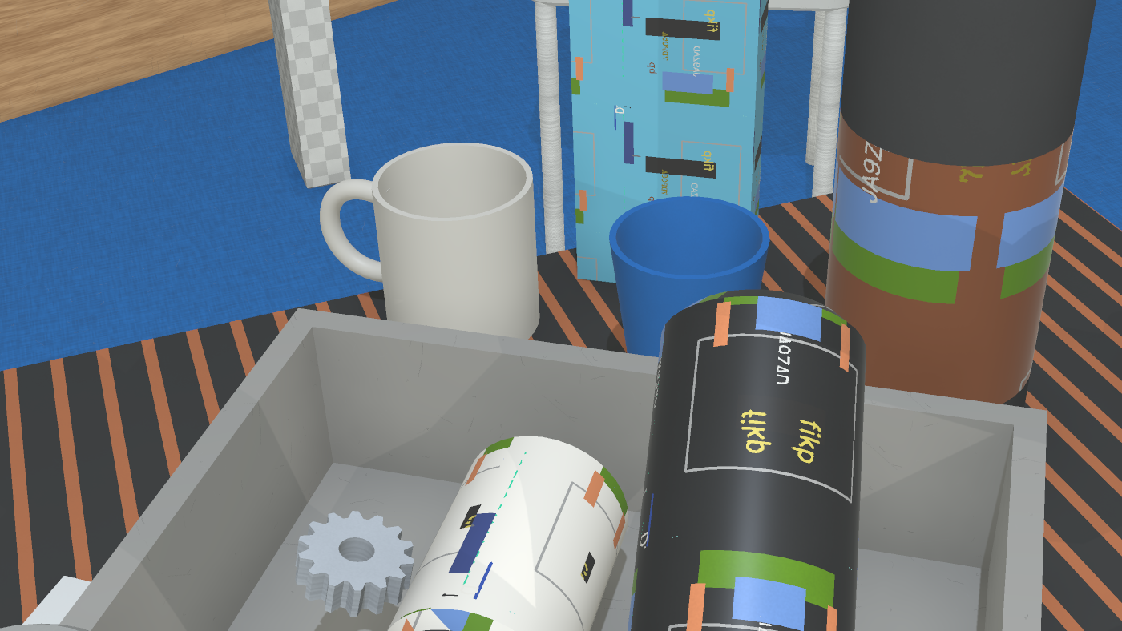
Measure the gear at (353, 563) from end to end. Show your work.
Actual span ≈ 3.9 cm
Opposite edges: (298, 553), (410, 574)
Span in the image = √((410 - 298)² + (574 - 553)²) = 114 px
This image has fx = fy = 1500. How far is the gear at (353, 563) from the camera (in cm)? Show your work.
Depth = focal length × actual span / span in the image = 1500 × 3.9 / 114 = 51.3 cm
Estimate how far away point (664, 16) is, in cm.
68.4
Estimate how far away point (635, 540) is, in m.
0.608
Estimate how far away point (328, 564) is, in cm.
50.7
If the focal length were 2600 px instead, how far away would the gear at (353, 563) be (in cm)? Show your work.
Depth = focal length × actual span / span in the image = 2600 × 3.9 / 114 = 88.9 cm
